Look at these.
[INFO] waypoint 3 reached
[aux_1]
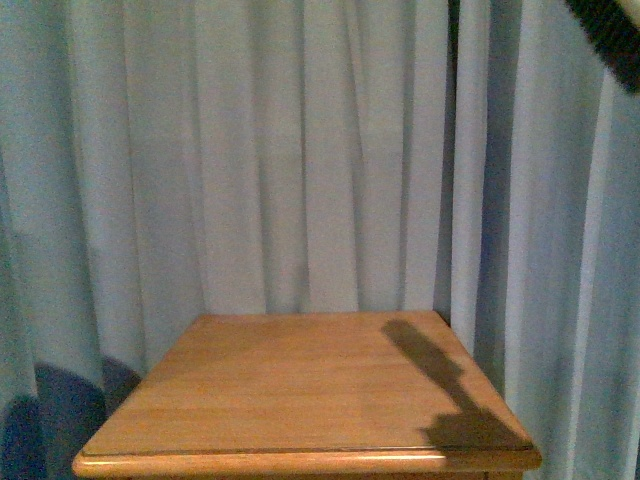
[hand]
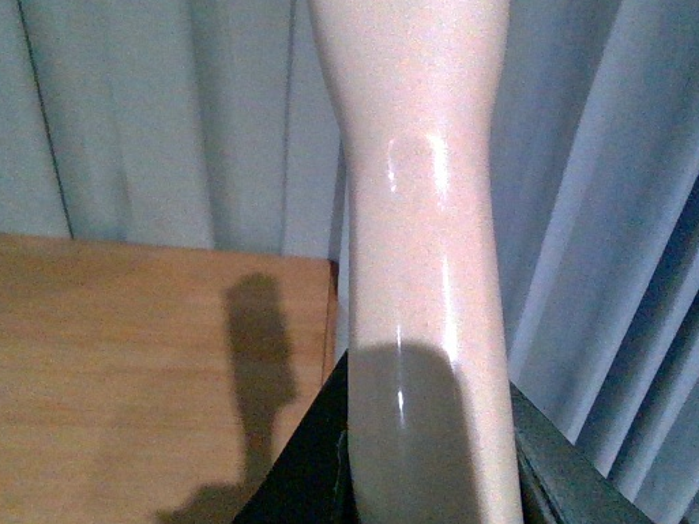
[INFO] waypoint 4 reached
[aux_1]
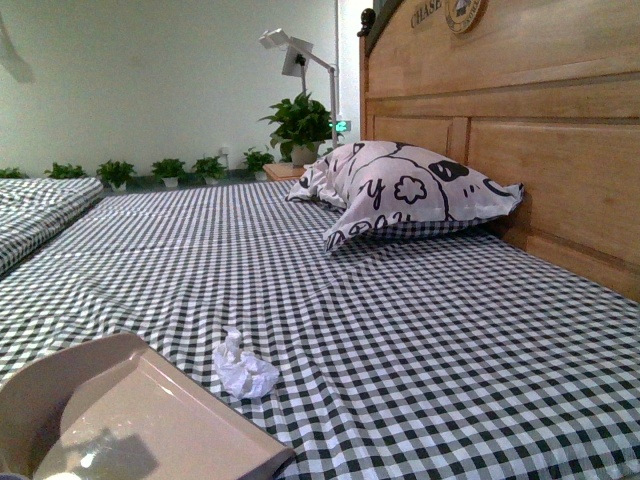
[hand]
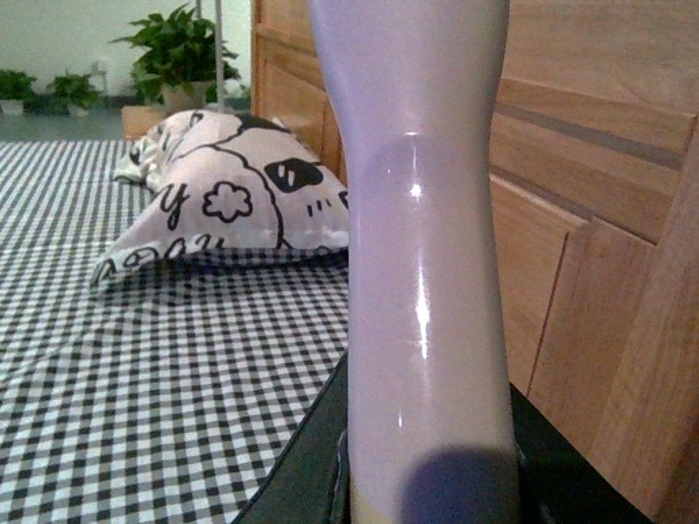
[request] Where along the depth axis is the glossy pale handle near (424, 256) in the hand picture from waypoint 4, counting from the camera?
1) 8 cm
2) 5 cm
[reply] 1)
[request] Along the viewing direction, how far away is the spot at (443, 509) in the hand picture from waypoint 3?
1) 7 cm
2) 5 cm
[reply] 1)
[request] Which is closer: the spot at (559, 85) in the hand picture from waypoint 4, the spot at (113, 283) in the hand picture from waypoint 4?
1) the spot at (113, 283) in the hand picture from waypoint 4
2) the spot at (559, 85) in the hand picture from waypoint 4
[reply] 2)
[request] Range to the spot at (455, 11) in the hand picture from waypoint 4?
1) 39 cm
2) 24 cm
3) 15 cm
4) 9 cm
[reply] 4)
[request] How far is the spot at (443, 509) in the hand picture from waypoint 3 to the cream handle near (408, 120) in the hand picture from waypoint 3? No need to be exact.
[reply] 5 cm
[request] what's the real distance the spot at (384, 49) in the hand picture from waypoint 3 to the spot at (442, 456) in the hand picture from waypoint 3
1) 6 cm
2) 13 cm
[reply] 1)
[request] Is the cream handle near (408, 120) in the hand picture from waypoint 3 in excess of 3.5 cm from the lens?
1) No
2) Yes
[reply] 2)
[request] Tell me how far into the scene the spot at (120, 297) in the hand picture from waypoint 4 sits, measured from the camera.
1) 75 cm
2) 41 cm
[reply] 1)
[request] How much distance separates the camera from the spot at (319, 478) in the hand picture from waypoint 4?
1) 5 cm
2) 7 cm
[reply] 2)
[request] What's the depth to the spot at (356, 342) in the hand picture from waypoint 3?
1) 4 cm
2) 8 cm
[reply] 2)
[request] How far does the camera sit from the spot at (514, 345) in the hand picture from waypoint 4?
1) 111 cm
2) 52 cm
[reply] 2)
